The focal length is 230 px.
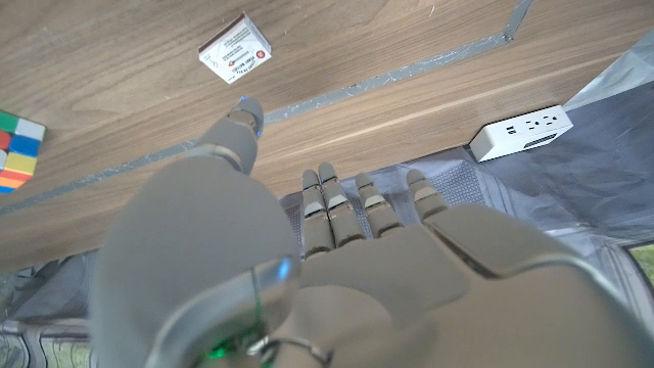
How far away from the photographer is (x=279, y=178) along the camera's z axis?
1.519 feet

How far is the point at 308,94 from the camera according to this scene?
274 mm

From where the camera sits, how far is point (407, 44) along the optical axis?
0.24m

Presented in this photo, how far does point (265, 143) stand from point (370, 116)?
0.16 metres

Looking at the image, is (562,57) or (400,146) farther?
(400,146)

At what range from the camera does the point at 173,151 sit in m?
0.32

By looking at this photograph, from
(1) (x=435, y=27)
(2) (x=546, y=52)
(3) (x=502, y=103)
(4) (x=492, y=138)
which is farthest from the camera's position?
(4) (x=492, y=138)

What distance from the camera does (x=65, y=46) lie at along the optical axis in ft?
0.59

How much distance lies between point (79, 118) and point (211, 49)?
0.17 metres

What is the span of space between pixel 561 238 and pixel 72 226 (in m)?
0.93

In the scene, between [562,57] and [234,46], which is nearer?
[234,46]

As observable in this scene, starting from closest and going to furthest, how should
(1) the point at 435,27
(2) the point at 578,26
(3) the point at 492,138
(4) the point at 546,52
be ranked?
(1) the point at 435,27, (2) the point at 578,26, (4) the point at 546,52, (3) the point at 492,138

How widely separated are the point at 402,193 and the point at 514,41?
11.94 inches

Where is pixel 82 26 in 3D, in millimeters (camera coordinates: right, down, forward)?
(-178, -111, 169)

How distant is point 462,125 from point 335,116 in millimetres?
258

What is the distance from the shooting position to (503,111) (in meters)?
0.41

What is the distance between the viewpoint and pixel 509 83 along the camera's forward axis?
336mm

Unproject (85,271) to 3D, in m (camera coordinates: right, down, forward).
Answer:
(-0.637, 0.203, 0.613)

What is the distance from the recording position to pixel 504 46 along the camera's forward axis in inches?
10.61

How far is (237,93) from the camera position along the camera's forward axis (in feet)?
0.83

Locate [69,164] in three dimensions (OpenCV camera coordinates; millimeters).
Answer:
(-332, -31, 300)

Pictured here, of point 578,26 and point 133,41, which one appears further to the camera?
point 578,26

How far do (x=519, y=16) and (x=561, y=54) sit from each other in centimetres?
13.0
